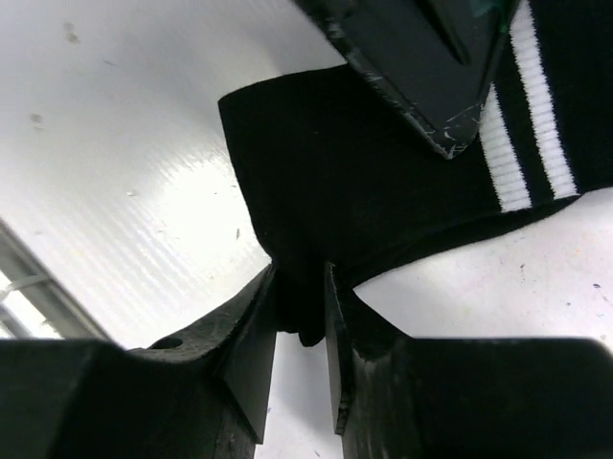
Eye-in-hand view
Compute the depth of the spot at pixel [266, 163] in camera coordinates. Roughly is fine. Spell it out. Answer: sixteen centimetres
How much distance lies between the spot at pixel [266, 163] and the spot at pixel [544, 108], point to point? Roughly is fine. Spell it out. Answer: eleven centimetres
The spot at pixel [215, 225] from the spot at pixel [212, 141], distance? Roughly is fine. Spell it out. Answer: four centimetres
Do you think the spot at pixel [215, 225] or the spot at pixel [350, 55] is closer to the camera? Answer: the spot at pixel [350, 55]
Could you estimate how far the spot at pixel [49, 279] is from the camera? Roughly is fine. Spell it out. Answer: seventeen centimetres
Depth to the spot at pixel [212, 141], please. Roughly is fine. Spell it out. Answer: sixteen centimetres
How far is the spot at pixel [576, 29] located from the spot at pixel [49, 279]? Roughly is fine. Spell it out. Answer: twenty-four centimetres
